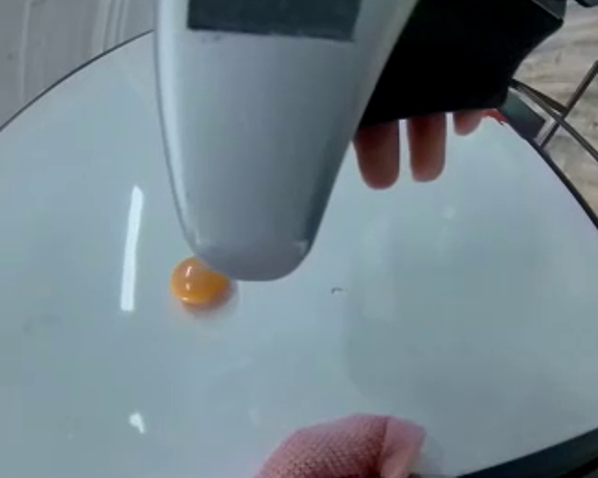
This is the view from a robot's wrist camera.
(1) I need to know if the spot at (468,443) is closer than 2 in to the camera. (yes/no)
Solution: no
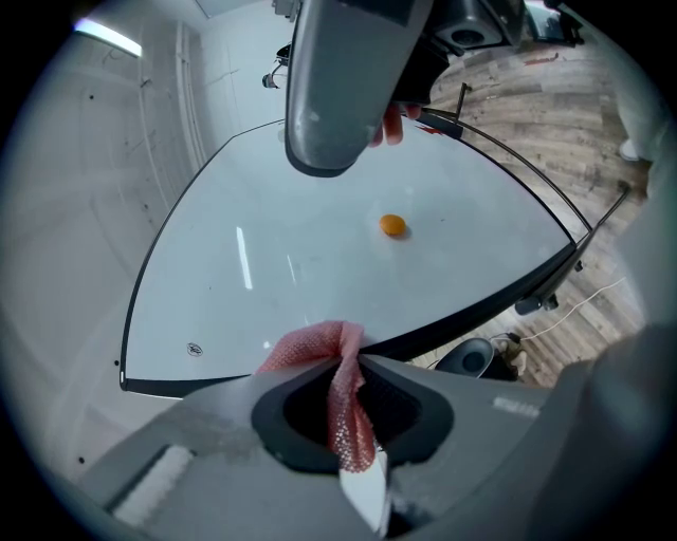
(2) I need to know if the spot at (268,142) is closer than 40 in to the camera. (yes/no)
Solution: yes
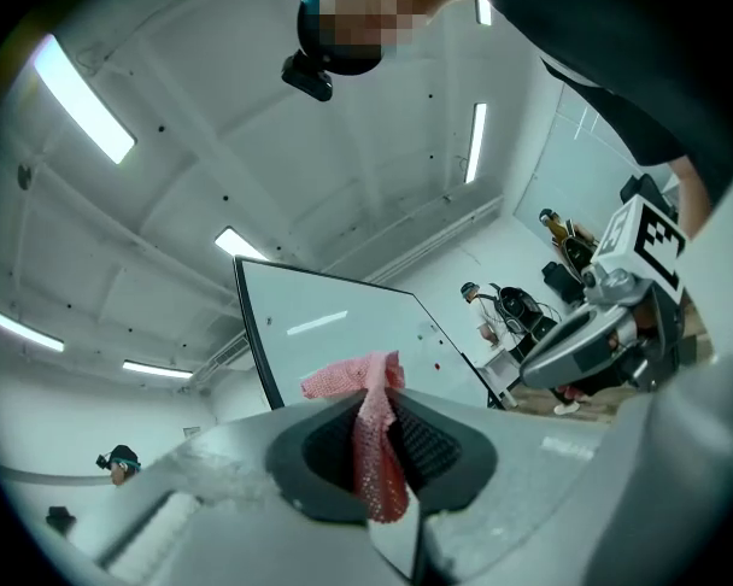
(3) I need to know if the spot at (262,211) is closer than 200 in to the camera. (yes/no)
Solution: yes
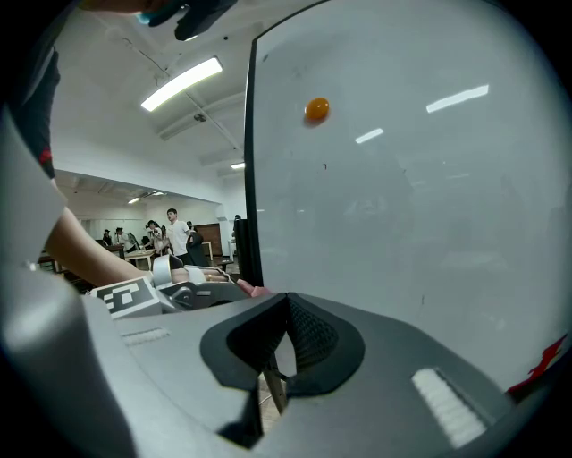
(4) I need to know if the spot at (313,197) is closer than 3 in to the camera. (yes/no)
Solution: no
